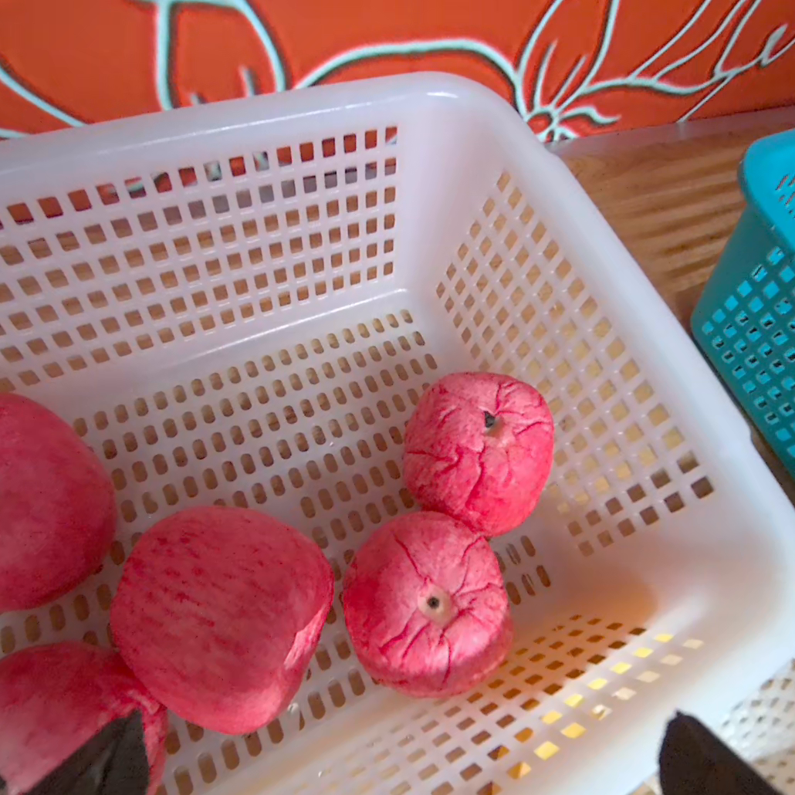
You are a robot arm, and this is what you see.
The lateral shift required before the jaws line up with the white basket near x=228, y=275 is 3.4 in to the left.
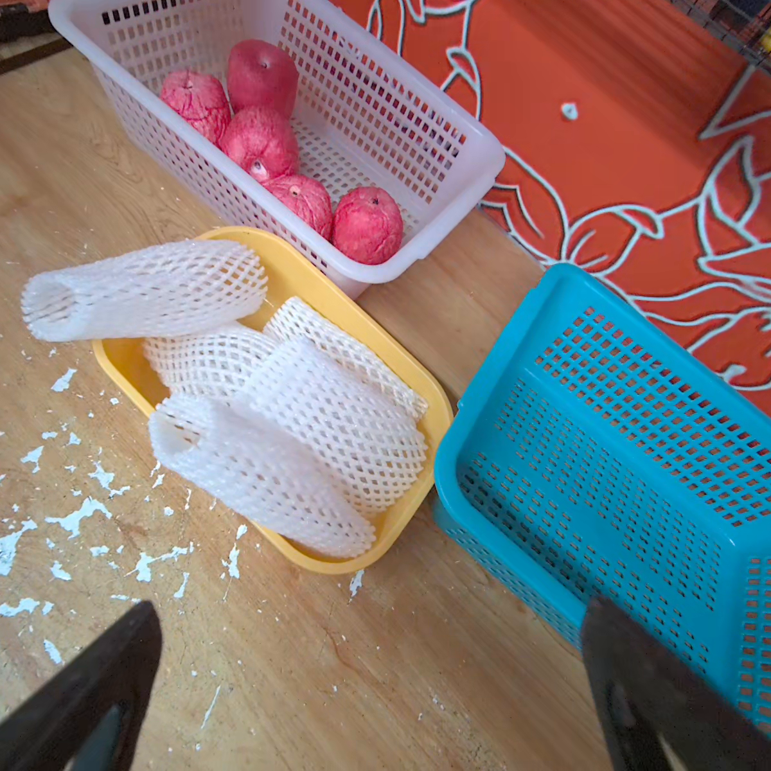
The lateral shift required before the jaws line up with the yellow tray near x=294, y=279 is 2.7 in to the left.
